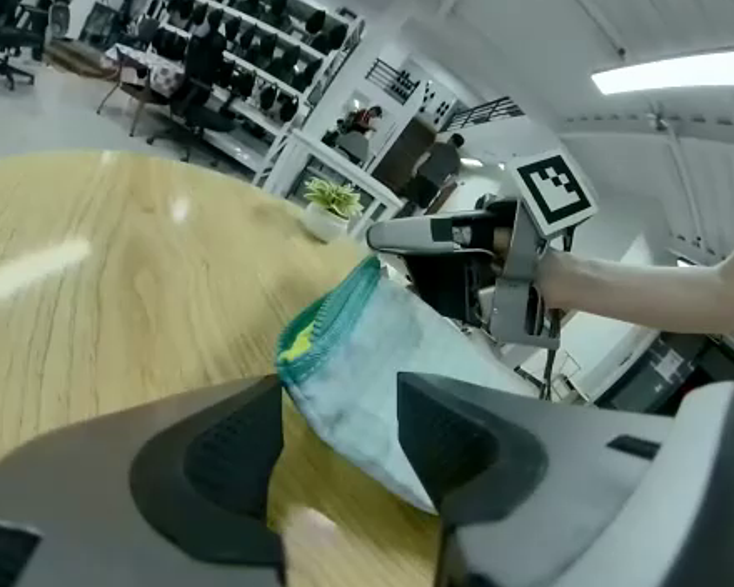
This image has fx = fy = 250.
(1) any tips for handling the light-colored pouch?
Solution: grip the fabric gently and avoid snagging the zipper
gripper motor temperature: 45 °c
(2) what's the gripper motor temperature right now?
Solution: the gripper motor is at 45 °c.
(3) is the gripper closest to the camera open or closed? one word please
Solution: open
(4) Along the viewing direction, how far away is the potted plant at (x=336, y=200)?
Solution: 0.3 m.
(5) camera to the surface at (x=137, y=87) distance pls
Solution: 1.3 m.
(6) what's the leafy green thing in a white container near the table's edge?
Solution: it's a small potted plant.
(7) What's the camera depth reading for the surface at (x=499, y=351)?
Solution: 3.0 m.
